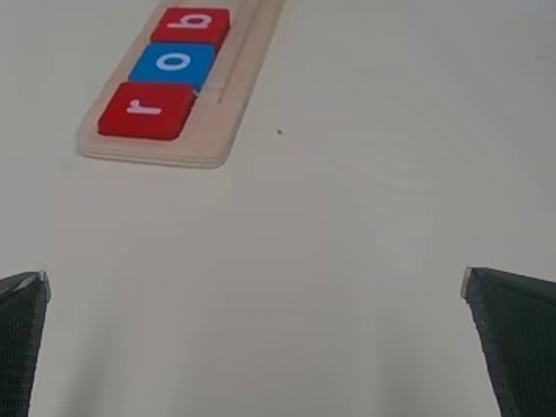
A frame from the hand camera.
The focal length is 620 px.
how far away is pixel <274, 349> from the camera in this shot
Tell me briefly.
Pixel <274, 349> sits about 16.9 centimetres away.
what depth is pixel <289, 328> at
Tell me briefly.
Its depth is about 17.4 centimetres.
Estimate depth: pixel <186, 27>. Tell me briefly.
Pixel <186, 27> sits about 28.1 centimetres away.
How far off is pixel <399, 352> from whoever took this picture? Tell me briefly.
Around 16.8 centimetres.
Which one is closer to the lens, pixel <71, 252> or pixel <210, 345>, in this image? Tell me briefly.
Should be pixel <210, 345>.
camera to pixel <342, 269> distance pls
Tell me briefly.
About 18.9 centimetres from the camera.
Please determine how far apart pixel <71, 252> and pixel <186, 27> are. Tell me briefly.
Close to 13.1 centimetres.
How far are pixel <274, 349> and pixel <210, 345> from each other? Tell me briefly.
Best guess: 1.8 centimetres.
